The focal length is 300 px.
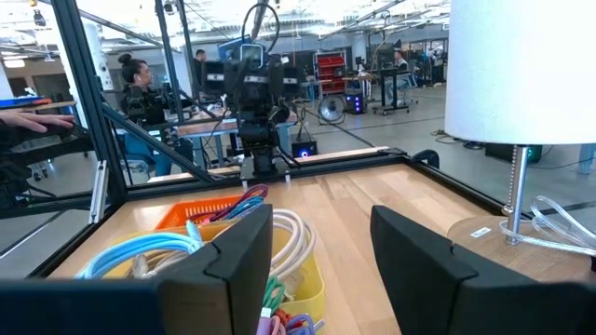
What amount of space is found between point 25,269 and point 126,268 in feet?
0.828

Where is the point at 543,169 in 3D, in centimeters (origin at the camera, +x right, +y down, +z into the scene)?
(235.2, 2.9, 286.2)

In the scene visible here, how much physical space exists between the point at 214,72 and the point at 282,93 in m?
0.133

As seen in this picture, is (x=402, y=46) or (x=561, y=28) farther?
(x=402, y=46)

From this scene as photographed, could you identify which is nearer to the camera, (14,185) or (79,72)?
(79,72)

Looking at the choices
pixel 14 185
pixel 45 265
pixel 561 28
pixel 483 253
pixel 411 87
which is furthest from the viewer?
pixel 411 87

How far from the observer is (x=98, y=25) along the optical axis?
150.65 inches

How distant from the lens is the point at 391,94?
4716 millimetres

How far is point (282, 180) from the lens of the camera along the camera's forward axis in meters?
0.765

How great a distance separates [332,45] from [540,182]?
3.115 m

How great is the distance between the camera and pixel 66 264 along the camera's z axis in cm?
48.6

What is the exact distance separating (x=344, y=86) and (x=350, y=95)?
178mm

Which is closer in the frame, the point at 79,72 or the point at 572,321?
the point at 572,321

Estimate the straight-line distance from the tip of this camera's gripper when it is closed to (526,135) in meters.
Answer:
0.256

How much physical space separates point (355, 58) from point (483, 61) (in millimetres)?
4615

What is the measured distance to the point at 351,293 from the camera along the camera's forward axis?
0.359 metres

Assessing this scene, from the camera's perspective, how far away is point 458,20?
30.3 centimetres

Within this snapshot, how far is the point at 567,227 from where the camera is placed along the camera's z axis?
1.129 ft

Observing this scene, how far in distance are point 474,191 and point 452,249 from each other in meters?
0.576

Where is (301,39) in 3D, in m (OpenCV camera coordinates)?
(0.065, -1.840, 4.369)

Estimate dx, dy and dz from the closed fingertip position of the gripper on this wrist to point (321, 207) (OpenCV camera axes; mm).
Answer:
(38, 60, 485)

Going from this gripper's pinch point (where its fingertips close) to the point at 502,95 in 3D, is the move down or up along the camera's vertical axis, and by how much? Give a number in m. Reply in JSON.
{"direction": "up", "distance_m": 0.083}

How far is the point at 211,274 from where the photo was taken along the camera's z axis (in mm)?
60

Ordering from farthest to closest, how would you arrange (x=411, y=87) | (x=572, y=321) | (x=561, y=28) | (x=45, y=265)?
(x=411, y=87) → (x=45, y=265) → (x=561, y=28) → (x=572, y=321)

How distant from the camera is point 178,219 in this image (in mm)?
528

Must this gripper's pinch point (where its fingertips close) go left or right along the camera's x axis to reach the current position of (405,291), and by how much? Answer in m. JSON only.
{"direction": "right", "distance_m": 0.019}

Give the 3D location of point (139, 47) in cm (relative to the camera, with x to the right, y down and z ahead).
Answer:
(-209.3, -158.0, 399.6)
